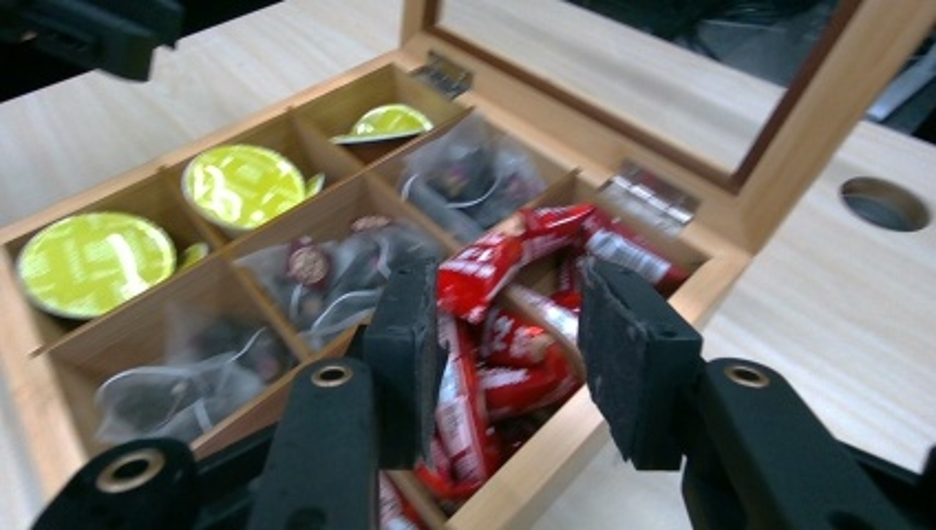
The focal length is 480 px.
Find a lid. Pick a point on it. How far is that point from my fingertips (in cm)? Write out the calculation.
Where the fingertips would meet: pixel (504, 301), depth ≈ 11.2 cm
Lid: pixel (241, 182), depth ≈ 23.2 cm
Forward = object depth - fingertip depth = 23.2 - 11.2 = 12.0 cm
Right of the fingertips ≈ -11.8 cm
Down from the fingertips ≈ -4.9 cm
Total distance = √(forward² + right² + down²) = √(12.0² + (-11.8)² + (-4.9)²) = 17.5 cm
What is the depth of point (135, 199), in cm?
22.5
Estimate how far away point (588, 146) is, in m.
0.221
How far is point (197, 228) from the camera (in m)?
0.233
